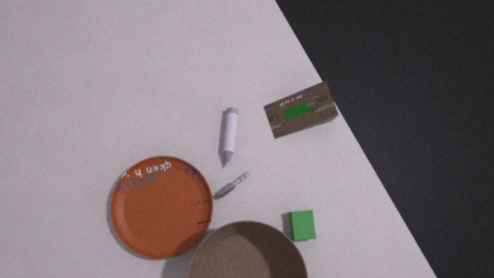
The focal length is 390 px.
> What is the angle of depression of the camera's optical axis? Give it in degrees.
78 degrees.
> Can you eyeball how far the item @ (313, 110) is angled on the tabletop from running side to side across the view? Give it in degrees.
18 degrees.
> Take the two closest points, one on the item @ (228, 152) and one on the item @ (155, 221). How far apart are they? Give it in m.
0.036 m.
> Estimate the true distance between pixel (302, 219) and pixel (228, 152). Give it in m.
0.139 m.
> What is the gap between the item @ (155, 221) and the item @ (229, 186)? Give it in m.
0.007 m.
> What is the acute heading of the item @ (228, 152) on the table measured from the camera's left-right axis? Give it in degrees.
85 degrees.
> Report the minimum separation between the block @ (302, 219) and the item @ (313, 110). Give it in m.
0.108 m.
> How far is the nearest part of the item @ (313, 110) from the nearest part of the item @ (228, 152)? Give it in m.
0.039 m.
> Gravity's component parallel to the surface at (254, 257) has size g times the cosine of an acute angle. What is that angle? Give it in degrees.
90 degrees.
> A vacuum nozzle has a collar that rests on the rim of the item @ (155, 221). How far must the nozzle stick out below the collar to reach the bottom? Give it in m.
0.011 m.
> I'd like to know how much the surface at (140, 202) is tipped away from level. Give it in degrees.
0 degrees.
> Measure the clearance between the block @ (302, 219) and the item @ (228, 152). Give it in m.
0.109 m.
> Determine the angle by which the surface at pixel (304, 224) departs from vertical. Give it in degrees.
90 degrees.
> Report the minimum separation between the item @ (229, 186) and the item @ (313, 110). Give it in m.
0.063 m.
